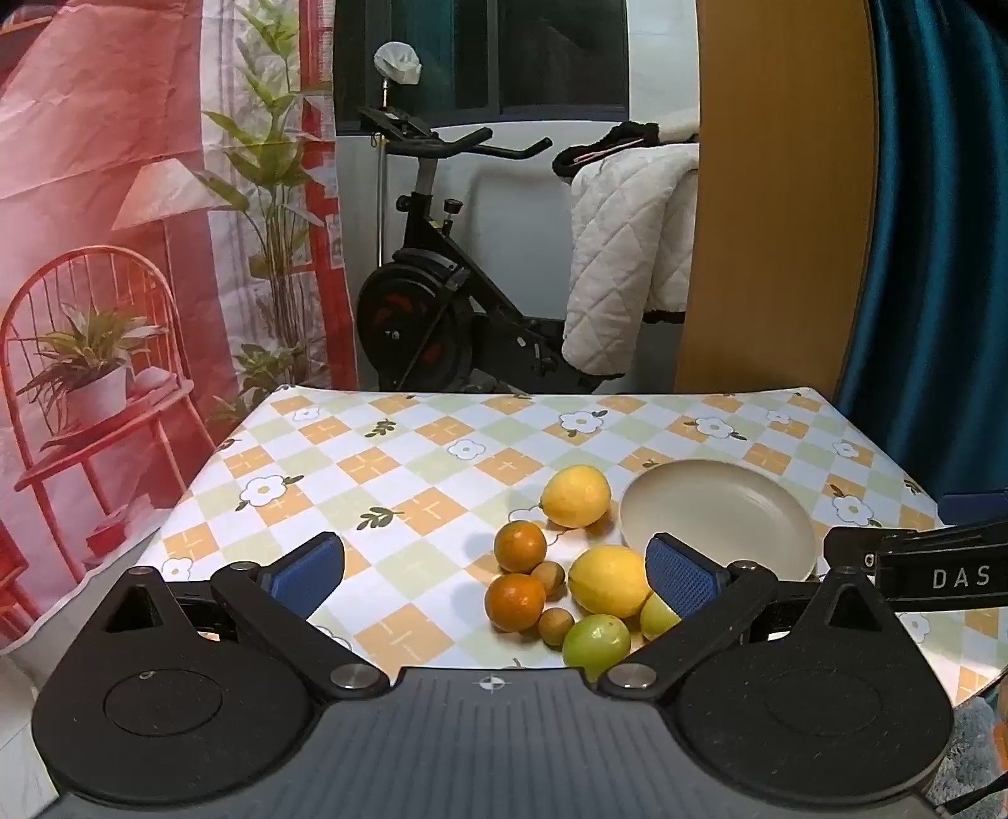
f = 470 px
Measured side to side, is the lemon near (575, 496) larger than 3cm? Write 1 for yes and 0 for no.

1

How far does the lemon near (575, 496) lie from the point of view of this shot?

The range from the camera to the lemon near (575, 496) is 40.4cm.

please estimate depth for the plate near (722, 510)

The distance from the camera to the plate near (722, 510) comes out to 42.5cm.

Give me the direct distance from the quilted white cover near (635, 200) to the lemon near (575, 496).

The segment joining the quilted white cover near (635, 200) and the lemon near (575, 496) has a length of 68.8cm.

